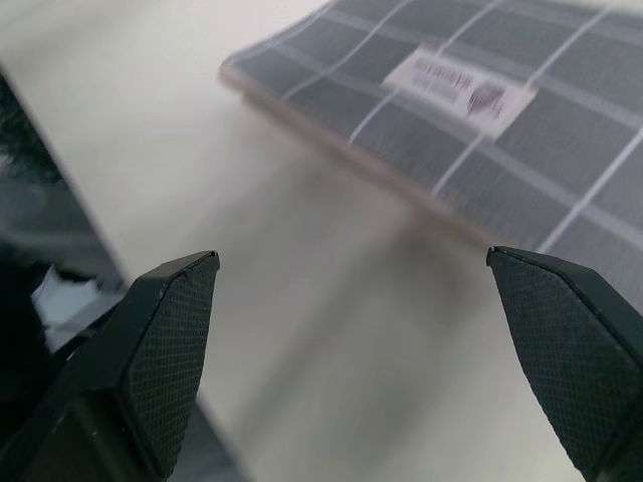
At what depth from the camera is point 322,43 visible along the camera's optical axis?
0.200m

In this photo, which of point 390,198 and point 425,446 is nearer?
point 425,446

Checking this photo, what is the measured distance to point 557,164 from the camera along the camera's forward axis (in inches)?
5.32

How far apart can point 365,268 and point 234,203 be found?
0.071 metres

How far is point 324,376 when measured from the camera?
0.458 ft

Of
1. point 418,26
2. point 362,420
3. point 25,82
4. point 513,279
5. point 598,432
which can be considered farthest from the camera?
point 25,82

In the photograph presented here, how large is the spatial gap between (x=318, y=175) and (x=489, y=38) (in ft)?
0.312

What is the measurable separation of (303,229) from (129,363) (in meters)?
0.119

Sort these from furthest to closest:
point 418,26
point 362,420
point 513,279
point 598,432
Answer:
point 418,26, point 362,420, point 513,279, point 598,432

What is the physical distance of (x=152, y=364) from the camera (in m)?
0.064

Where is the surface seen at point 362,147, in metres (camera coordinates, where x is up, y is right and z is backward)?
(0.037, 0.018, -0.158)

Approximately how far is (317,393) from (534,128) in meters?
0.123

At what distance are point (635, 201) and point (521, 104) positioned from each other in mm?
52

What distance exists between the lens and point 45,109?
0.255 metres

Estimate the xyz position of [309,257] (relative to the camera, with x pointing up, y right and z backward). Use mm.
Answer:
(-7, -3, -165)

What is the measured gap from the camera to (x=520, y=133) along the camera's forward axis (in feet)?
0.472

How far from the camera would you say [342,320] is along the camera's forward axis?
149 mm

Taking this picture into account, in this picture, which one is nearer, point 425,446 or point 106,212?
point 425,446

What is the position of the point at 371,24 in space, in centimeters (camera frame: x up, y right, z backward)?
(10.9, 2.8, -19.8)

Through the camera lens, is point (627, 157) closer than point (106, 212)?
Yes

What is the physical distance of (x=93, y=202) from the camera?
0.204 meters

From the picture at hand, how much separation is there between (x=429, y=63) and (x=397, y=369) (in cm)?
12.8

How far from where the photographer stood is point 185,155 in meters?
0.210
